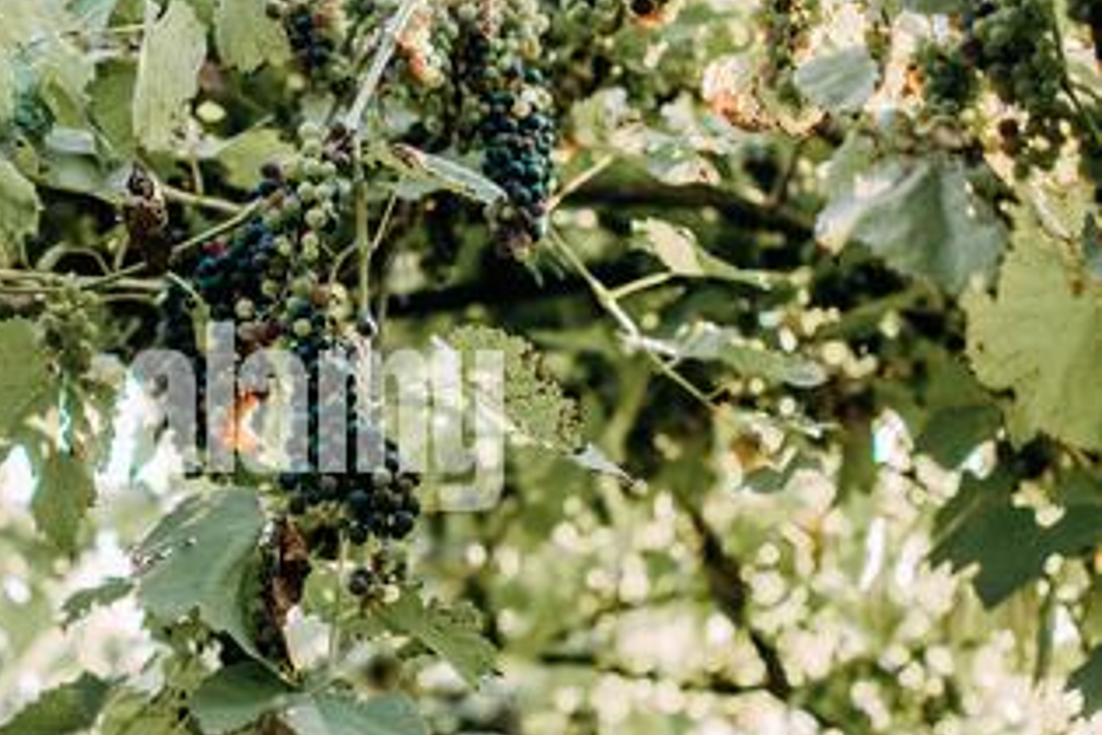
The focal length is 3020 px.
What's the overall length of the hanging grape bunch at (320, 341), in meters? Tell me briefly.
Roughly 0.18 m.
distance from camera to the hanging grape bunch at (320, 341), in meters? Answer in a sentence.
That's 1.21 m.
